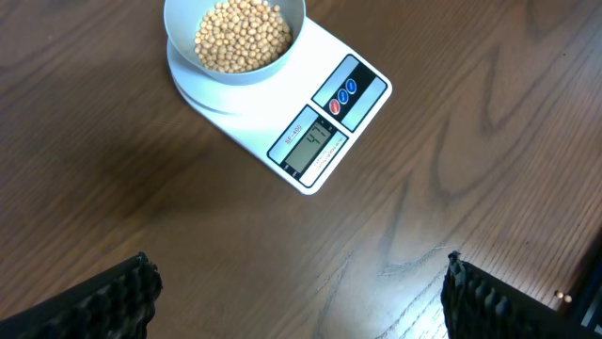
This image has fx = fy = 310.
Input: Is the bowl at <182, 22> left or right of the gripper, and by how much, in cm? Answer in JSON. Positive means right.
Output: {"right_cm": -10.8}
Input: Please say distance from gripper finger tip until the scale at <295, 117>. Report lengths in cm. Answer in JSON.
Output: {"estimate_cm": 22.9}
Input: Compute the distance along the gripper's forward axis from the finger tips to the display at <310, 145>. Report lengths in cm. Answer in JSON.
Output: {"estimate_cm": 21.5}
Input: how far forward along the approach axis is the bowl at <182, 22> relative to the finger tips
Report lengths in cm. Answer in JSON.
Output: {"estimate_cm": 23.2}
